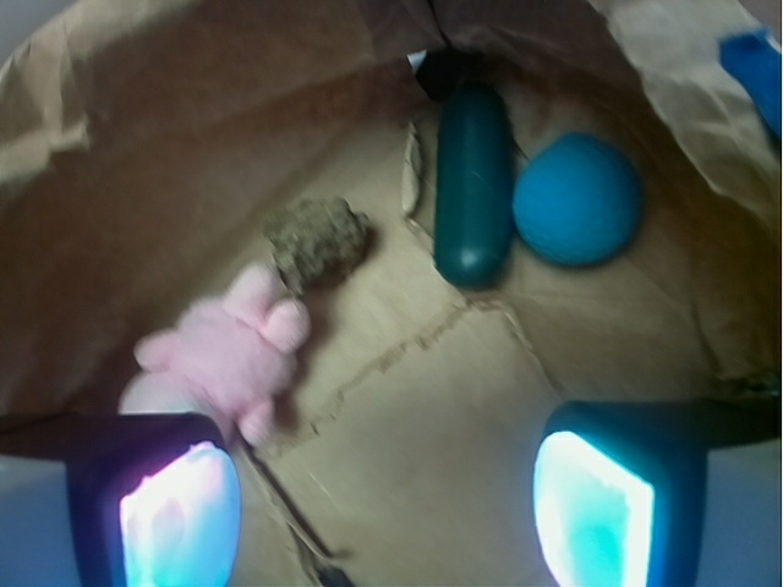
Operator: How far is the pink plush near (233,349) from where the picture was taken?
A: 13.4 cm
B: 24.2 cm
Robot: A
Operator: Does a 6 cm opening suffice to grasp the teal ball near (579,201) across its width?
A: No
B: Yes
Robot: B
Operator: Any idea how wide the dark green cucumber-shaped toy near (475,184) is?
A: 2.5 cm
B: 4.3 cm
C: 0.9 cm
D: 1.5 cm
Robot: A
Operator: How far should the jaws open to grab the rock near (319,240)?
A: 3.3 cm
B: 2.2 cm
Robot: A
